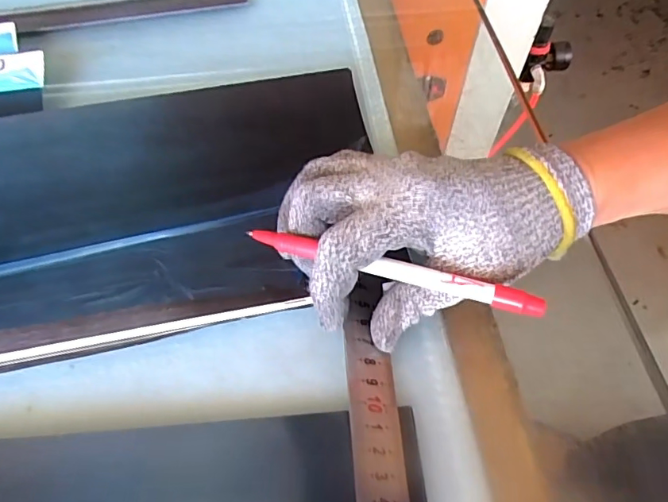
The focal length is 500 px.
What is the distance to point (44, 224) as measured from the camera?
11.30 inches

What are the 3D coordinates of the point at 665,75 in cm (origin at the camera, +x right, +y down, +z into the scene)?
(112.1, -59.3, 168.8)

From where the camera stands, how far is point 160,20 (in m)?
0.393

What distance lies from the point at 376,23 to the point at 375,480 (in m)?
0.522

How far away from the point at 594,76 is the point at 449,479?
174.6 cm

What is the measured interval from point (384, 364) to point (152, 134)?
0.206 m

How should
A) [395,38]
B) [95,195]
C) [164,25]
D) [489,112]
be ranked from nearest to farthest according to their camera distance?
[95,195] < [164,25] < [395,38] < [489,112]

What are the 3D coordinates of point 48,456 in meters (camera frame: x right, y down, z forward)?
(-0.126, 0.090, 0.220)

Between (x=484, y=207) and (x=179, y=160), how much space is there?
0.190 meters

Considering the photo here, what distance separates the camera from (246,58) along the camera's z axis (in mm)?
383

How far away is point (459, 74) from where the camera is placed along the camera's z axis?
665mm

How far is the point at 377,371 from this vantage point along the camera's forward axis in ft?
0.772

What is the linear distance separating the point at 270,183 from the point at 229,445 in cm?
15.1

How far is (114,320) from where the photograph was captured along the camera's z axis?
251mm

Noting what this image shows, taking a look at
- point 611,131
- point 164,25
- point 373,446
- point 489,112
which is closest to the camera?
point 373,446

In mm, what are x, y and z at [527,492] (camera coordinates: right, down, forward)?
(86, 107, 221)

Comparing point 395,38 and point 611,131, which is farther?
point 395,38

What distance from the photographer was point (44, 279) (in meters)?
0.266

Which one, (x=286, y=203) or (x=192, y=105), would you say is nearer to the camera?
(x=286, y=203)

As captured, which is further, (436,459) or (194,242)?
(194,242)

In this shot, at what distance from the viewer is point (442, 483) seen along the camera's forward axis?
226mm

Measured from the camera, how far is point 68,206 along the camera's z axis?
29.4cm

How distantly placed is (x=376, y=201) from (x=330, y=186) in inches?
1.01
